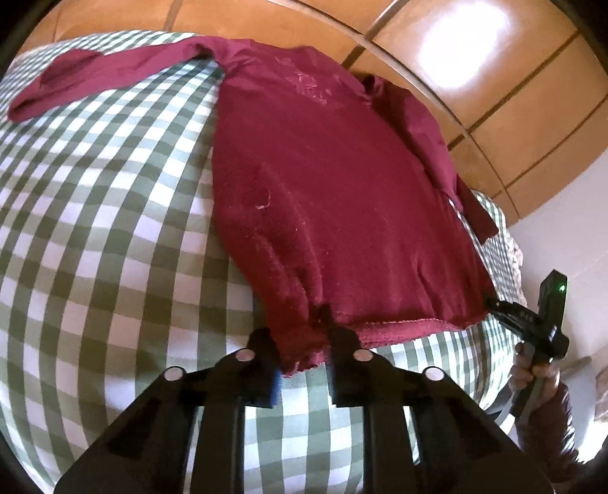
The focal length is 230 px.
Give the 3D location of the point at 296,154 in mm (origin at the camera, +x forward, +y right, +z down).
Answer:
(189, -6, -87)

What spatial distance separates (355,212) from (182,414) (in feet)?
0.597

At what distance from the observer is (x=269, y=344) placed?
3.51 inches

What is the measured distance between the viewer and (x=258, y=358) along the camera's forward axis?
0.259ft

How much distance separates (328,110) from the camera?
0.277 metres

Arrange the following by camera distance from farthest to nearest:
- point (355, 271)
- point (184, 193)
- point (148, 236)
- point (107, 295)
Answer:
point (355, 271) → point (184, 193) → point (148, 236) → point (107, 295)

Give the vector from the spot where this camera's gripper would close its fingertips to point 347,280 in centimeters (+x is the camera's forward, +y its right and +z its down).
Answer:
(2.0, 2.9, -1.8)

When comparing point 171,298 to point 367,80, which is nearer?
point 171,298

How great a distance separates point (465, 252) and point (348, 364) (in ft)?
1.009

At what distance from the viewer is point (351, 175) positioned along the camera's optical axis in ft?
0.712

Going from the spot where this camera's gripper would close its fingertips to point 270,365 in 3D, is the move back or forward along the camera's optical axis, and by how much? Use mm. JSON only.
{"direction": "back", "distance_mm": 54}

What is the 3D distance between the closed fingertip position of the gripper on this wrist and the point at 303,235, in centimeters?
4.7

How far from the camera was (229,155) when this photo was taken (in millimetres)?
152

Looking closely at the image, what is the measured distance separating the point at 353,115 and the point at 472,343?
0.367 meters

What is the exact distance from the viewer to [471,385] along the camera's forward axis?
194 millimetres

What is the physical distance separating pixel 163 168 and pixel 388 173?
246 millimetres

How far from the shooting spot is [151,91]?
0.153 meters

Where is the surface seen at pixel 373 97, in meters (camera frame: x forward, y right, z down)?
(0.373, 0.140, -0.312)

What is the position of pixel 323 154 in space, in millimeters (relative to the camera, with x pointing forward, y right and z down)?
(211, 20, -97)

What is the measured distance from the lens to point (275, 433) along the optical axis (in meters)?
0.092

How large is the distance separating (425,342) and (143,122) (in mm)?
307

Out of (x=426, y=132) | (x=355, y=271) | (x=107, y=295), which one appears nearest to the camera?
(x=107, y=295)

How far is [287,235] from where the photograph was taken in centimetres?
13.4

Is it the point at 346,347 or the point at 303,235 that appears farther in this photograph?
the point at 303,235

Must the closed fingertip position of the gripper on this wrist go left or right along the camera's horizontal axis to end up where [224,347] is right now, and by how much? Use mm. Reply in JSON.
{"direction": "left", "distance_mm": 37}

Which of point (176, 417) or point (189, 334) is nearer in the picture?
point (176, 417)

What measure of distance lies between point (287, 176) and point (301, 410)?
0.155 metres
